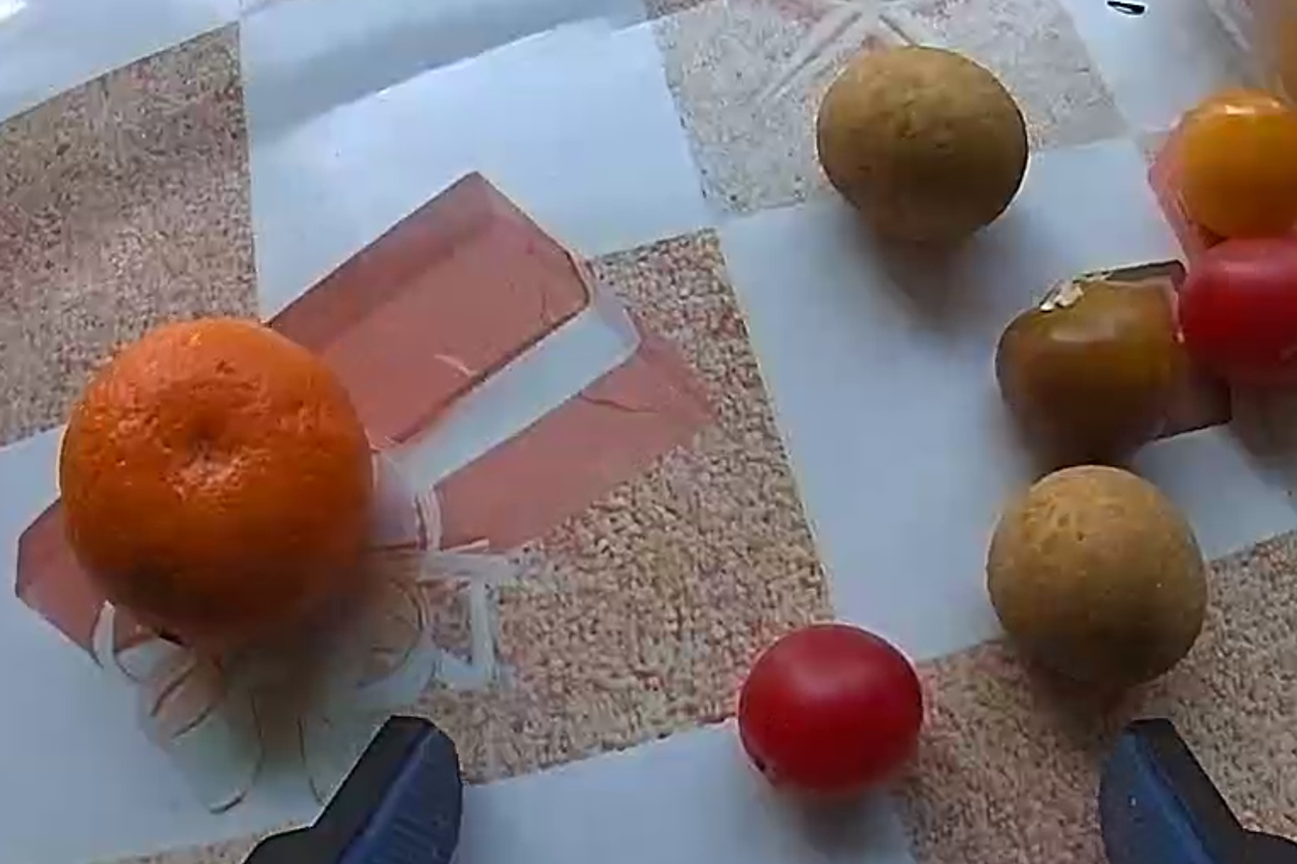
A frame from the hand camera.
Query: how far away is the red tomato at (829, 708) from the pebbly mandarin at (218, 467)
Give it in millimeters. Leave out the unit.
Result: 69
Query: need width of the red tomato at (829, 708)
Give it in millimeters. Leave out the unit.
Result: 21
